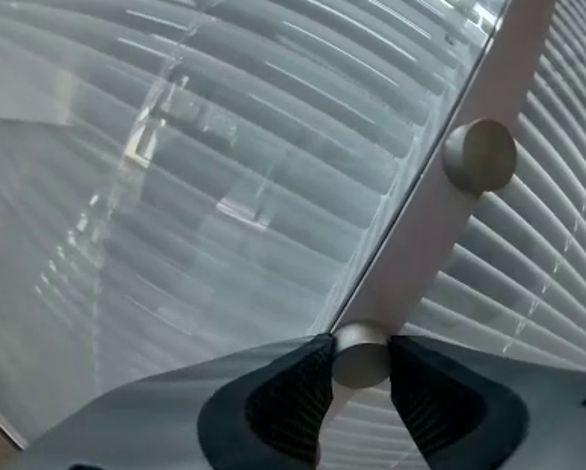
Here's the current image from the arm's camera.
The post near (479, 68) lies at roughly 7 centimeters from the camera.
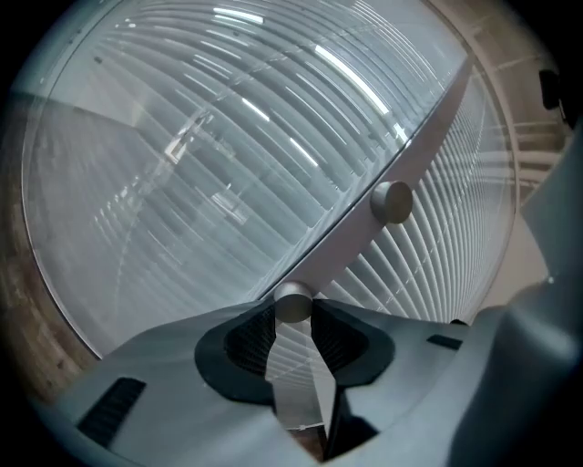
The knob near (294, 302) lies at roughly 9 centimeters from the camera.
